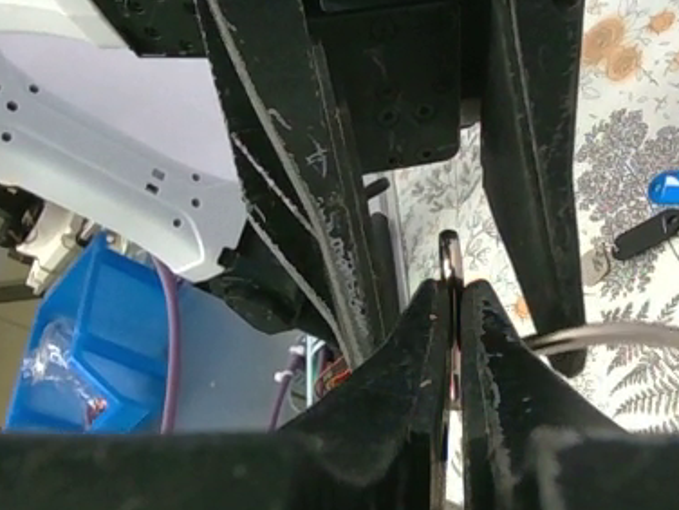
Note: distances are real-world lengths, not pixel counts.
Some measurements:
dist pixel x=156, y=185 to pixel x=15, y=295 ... 2746 mm
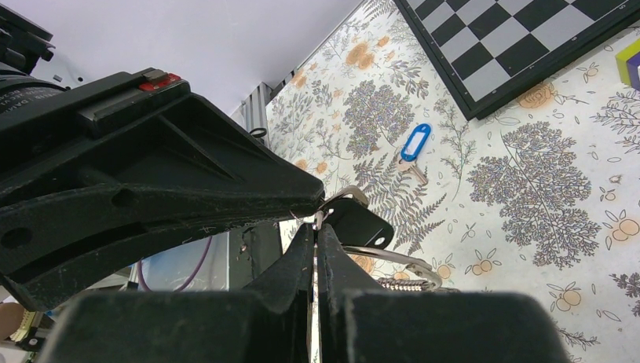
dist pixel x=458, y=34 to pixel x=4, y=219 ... 423 mm
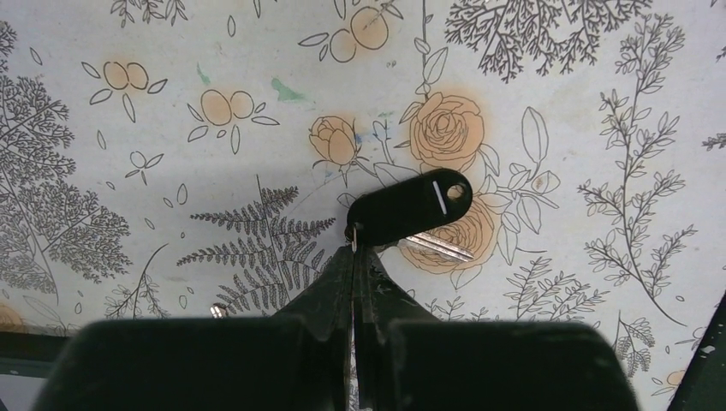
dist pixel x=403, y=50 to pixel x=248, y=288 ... 121 mm
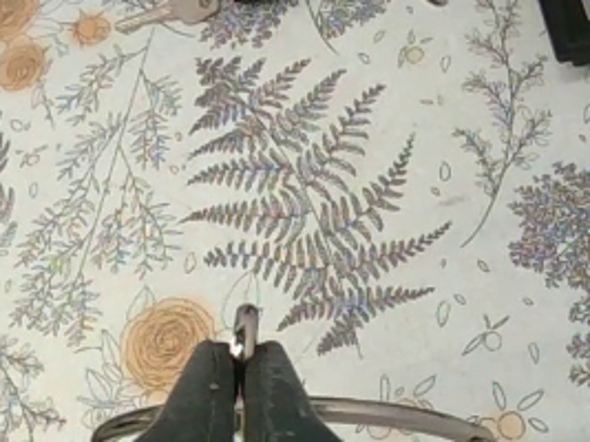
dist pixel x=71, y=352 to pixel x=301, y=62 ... 160 mm
